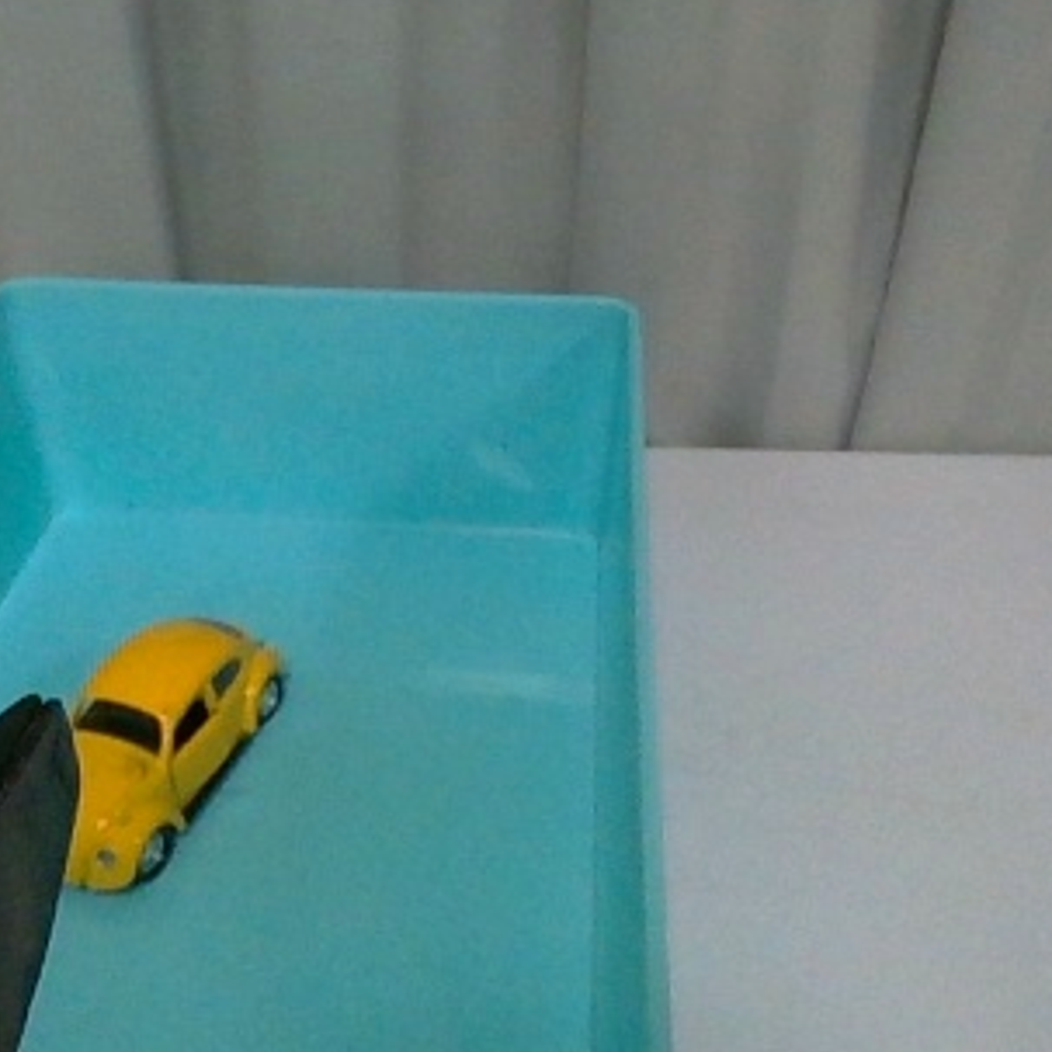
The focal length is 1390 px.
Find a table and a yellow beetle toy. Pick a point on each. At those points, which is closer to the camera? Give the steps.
Table: at (1012, 710), depth ≈ 47.1 cm
Yellow beetle toy: at (168, 751), depth ≈ 37.9 cm
Depths: 37.9 < 47.1
Answer: yellow beetle toy
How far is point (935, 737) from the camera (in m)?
0.46
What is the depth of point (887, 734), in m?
0.46
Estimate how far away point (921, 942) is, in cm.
38.9
